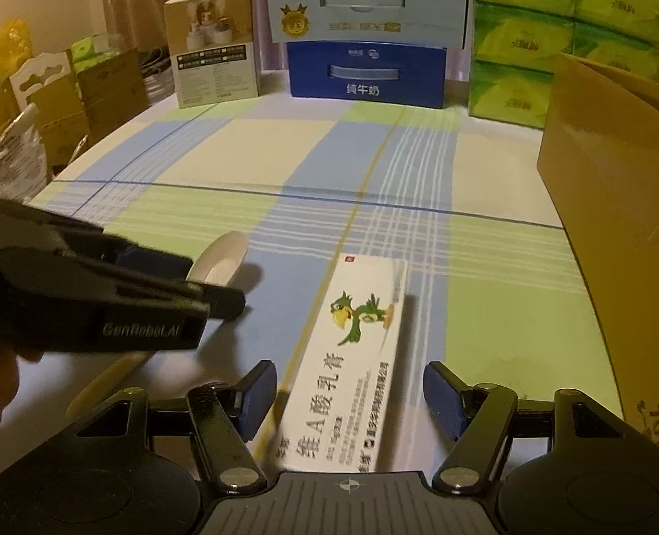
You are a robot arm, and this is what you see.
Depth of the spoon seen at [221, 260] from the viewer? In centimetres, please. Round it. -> 23 cm
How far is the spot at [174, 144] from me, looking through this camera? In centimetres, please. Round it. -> 43 cm
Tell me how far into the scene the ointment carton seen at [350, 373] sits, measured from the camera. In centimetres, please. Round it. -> 15 cm
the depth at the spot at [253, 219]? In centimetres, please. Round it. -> 30 cm
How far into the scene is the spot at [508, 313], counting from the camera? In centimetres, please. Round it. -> 21 cm
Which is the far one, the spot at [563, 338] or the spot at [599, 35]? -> the spot at [599, 35]
